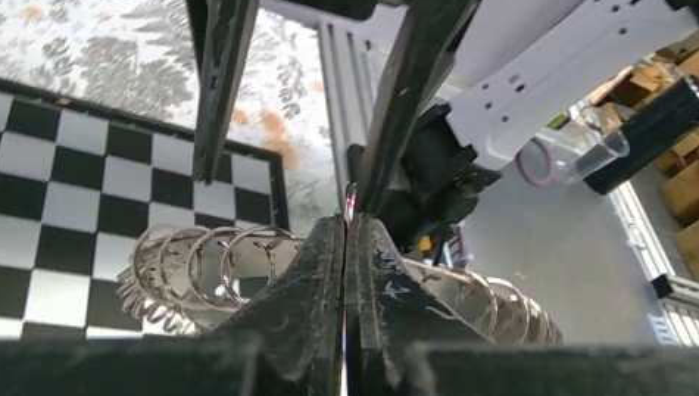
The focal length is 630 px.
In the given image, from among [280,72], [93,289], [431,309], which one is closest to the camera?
[431,309]

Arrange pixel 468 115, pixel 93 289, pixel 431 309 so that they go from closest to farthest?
pixel 431 309
pixel 93 289
pixel 468 115

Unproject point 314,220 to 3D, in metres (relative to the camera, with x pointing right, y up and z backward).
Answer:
(-0.033, -0.020, -0.604)

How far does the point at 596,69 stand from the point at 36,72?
45.6 centimetres

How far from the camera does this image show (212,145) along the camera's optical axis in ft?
0.506

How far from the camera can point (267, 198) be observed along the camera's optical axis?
1.832 ft

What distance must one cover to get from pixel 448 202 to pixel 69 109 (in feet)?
1.062

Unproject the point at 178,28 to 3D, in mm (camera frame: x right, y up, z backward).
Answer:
(-178, 177, -653)

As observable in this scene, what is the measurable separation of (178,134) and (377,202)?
0.414 metres

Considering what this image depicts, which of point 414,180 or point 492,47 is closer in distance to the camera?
point 414,180

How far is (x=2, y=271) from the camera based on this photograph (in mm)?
399

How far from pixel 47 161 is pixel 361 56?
457 millimetres

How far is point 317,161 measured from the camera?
65.6 centimetres

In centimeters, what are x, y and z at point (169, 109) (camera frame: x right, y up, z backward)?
(-16.5, 8.2, -58.2)

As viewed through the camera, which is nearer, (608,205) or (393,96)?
(393,96)

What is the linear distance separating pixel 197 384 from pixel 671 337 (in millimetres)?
922

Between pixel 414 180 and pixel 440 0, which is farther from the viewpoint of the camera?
pixel 414 180

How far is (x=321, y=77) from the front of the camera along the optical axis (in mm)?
748

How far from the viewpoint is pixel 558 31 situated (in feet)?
1.618

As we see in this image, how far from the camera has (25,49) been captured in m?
0.532

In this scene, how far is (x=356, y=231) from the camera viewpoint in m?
0.129

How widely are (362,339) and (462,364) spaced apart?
48 mm

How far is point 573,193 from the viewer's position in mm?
914
